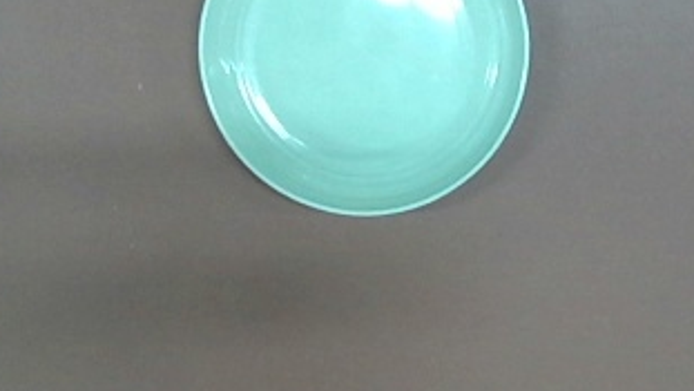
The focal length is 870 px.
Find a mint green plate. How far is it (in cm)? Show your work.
Pixel: (362, 16)
Endpoints: (199, 49), (527, 49)
Size in the image = 527 - 199 = 328 px
True size ~ 20.0 cm
Depth = focal length * true size / size in the image = 870 * 20.0 / 328 = 53.0 cm
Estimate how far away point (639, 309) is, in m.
0.562
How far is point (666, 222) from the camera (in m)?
0.553
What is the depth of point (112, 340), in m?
0.575
